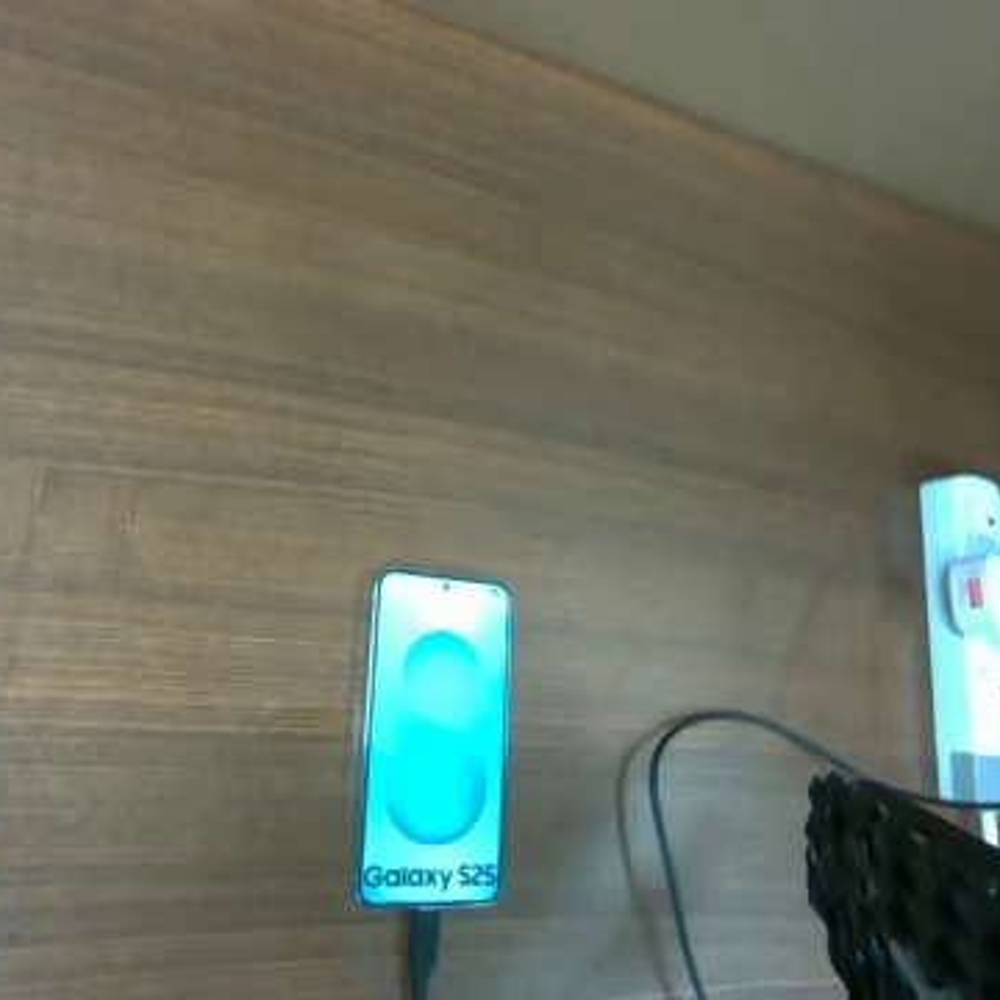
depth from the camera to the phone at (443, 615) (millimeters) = 420
